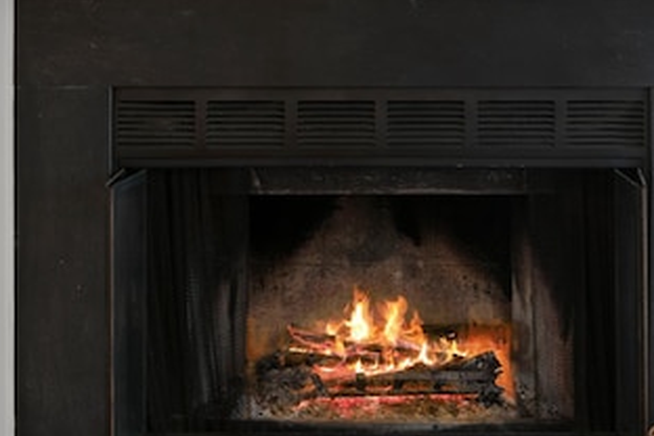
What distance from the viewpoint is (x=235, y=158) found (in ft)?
7.63

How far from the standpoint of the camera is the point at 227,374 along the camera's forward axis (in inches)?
102

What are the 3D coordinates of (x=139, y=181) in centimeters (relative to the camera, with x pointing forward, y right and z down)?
(249, -38, -7)

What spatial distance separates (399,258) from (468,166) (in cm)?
33

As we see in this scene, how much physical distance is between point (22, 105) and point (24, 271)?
0.31m

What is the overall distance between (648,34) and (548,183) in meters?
0.37

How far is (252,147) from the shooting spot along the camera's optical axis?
2.32 metres

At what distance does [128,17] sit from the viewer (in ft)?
7.61

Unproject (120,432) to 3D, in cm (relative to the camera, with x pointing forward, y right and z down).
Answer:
(240, -41, 42)

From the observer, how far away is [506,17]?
90.7 inches

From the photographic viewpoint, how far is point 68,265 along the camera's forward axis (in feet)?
7.67

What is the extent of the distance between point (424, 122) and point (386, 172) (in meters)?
0.22

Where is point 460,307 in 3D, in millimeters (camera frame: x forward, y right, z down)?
(2615, 287, 192)

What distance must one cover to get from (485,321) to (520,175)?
0.34 meters

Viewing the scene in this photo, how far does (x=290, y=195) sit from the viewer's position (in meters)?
2.57

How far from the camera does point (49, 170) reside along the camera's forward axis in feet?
7.66

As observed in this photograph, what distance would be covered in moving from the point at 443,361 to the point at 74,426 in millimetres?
799

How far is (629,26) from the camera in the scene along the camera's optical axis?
90.7 inches
